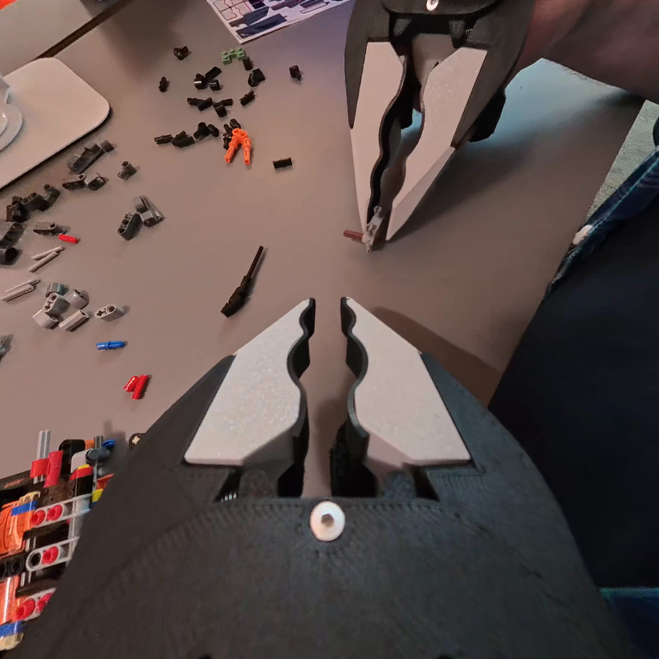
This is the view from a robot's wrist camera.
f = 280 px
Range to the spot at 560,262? Around 0.188 m.
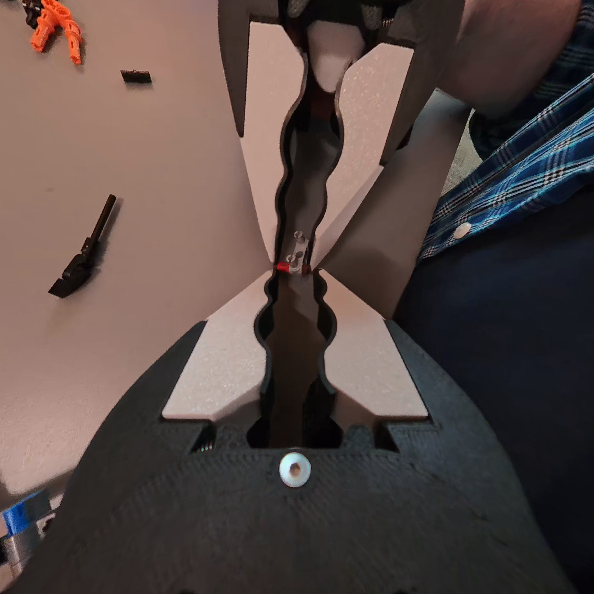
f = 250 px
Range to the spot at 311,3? Around 0.097 m.
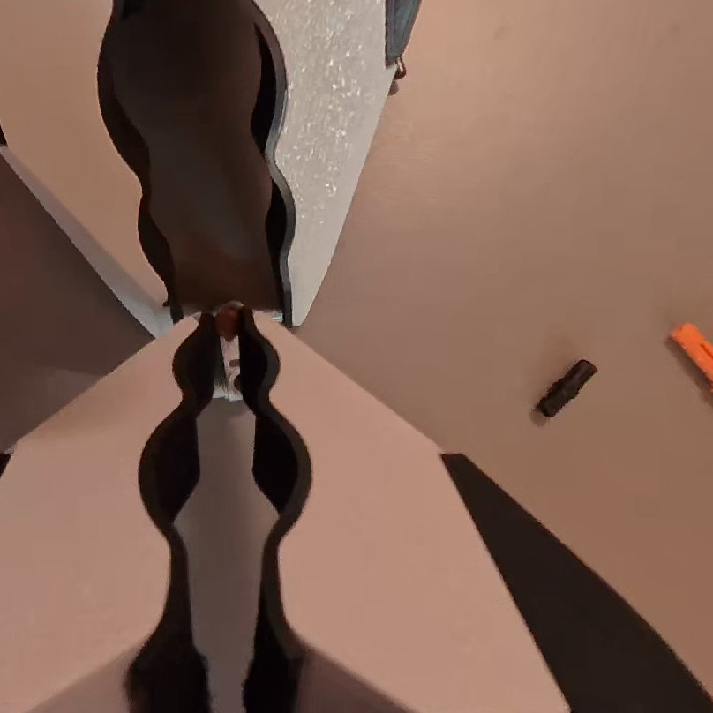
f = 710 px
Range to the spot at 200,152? Around 0.178 m.
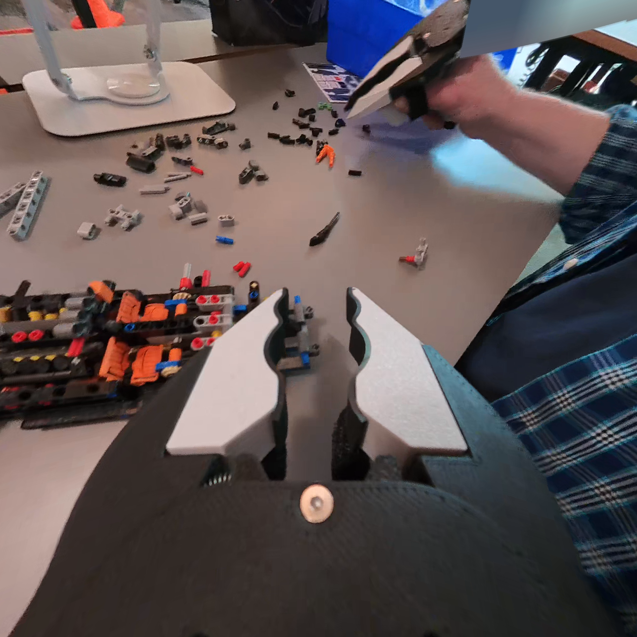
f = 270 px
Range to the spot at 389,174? Around 0.352 m.
